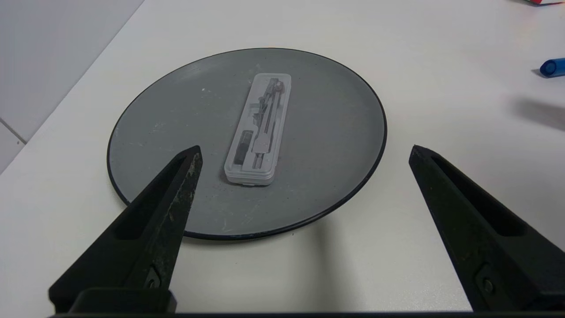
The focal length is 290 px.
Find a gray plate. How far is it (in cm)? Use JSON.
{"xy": [177, 115], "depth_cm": 26.5}
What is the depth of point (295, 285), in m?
0.167
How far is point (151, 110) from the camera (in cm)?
26.2
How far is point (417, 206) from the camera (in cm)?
19.7
